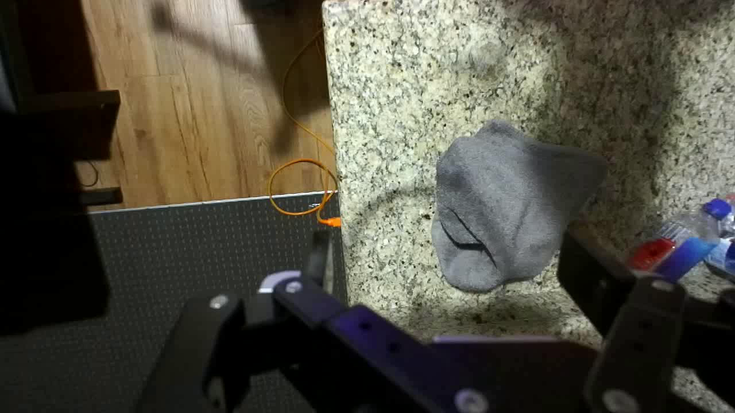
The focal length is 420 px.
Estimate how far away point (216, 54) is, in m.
1.373
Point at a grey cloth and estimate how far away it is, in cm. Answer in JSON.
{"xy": [517, 182], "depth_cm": 53.4}
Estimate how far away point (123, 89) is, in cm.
138.5
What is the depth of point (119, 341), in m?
1.637
